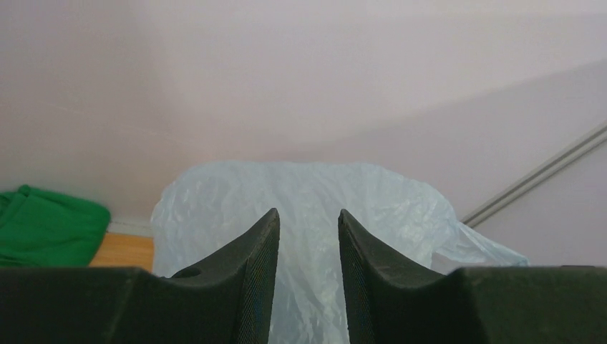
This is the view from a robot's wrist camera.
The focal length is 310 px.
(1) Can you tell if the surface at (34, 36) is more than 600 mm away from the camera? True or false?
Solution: false
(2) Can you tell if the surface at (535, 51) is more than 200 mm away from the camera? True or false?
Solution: true
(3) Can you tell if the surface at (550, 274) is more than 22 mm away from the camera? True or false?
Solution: true
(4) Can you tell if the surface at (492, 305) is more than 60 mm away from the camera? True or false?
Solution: false
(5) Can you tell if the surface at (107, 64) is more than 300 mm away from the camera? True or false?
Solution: true
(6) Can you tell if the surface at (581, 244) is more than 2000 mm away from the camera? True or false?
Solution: false
